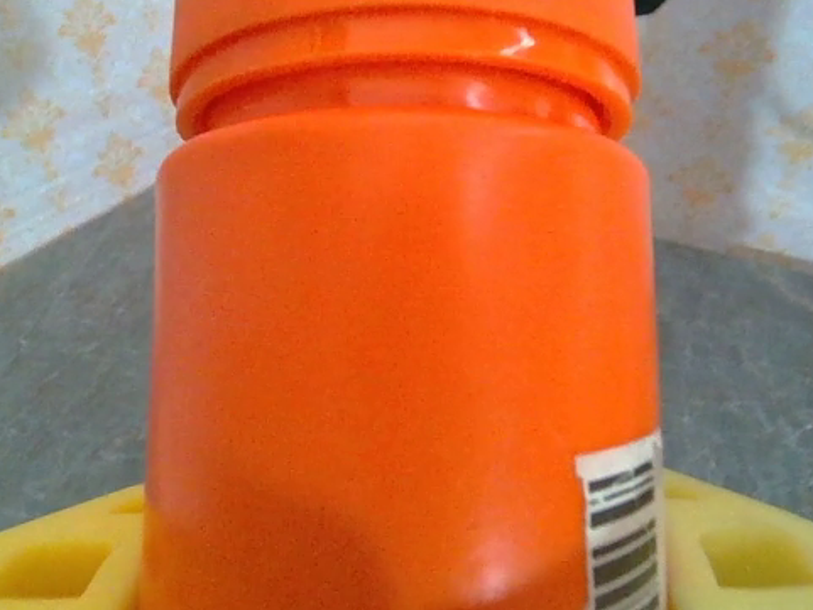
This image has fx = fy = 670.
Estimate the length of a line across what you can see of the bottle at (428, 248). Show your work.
Real size ≈ 4.6 cm
Edges: (156, 248), (653, 248)
Size in the image = 653 − 156 = 497 px
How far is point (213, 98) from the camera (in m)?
0.061
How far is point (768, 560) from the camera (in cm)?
6.4
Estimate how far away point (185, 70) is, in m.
0.062
